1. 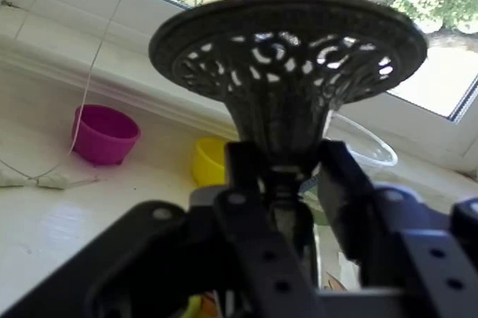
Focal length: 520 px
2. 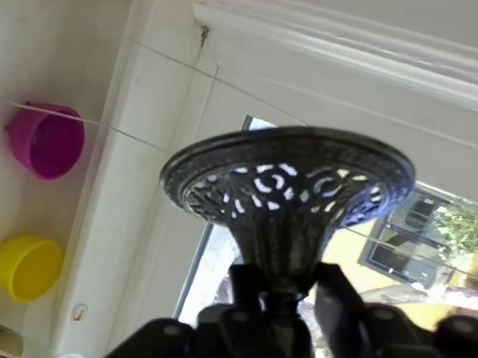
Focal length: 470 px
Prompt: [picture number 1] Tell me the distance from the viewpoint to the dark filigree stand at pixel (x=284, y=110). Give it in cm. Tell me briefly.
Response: About 14.8 cm from the camera.

